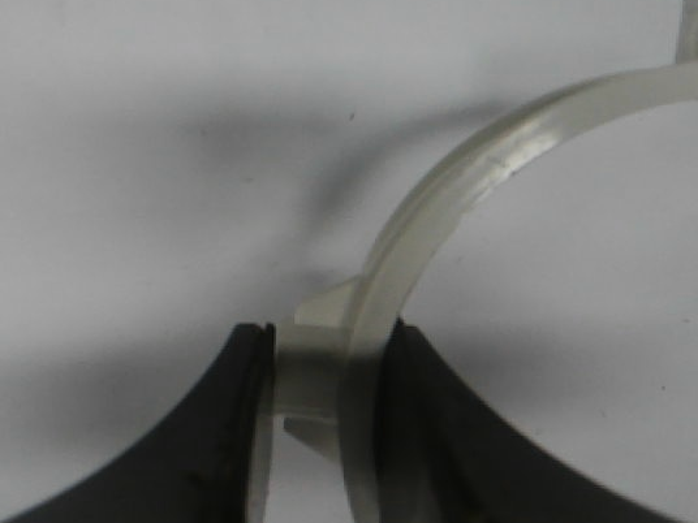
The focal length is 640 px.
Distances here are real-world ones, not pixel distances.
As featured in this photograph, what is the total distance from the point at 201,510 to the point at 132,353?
11.9 centimetres

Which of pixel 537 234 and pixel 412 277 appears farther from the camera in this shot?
pixel 537 234

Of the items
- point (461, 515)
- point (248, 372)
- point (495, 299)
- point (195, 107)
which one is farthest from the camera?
point (495, 299)

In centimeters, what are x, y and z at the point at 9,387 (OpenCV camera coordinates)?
(-8.9, 3.3, 16.8)

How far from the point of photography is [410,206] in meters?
0.12

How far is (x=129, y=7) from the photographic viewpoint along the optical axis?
163 mm

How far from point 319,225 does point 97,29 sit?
0.08 m

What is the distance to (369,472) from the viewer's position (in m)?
0.12

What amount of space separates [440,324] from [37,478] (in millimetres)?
119

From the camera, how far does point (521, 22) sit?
0.19m

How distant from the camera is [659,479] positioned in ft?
0.70

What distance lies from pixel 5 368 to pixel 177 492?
0.403 ft

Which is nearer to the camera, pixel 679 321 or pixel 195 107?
pixel 195 107

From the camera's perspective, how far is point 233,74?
0.17 m

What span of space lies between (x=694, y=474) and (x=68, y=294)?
0.658ft

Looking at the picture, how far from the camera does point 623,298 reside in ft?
0.67

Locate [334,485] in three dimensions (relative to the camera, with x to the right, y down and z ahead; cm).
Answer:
(-0.5, 6.5, 19.2)

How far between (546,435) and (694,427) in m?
0.05

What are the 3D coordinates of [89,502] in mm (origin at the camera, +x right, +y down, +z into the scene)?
(-26, 24, 66)

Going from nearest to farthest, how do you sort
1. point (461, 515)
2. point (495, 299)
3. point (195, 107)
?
point (461, 515) < point (195, 107) < point (495, 299)

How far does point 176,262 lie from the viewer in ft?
0.57

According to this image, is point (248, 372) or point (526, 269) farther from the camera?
point (526, 269)

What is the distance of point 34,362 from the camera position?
6.64 inches
